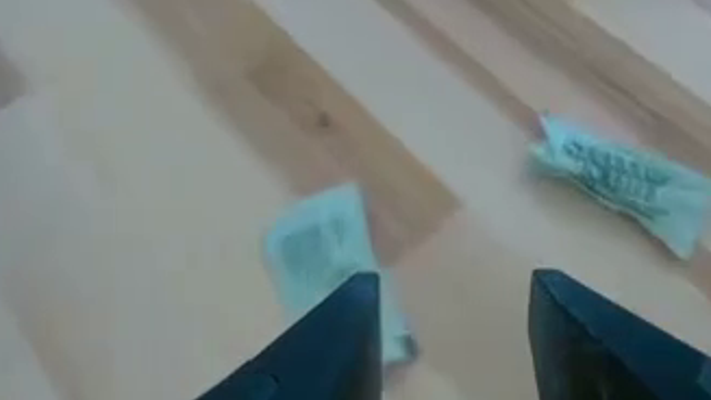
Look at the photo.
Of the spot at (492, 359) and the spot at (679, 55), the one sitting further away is the spot at (679, 55).
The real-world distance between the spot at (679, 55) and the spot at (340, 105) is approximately 5.0 in.
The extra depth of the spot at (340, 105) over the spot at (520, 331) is 2.0 in.
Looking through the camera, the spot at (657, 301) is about 8.2 in away.
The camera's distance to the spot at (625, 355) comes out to 2.9 in.
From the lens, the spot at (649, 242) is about 8.6 in away.
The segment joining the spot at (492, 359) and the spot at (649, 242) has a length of 2.5 in.
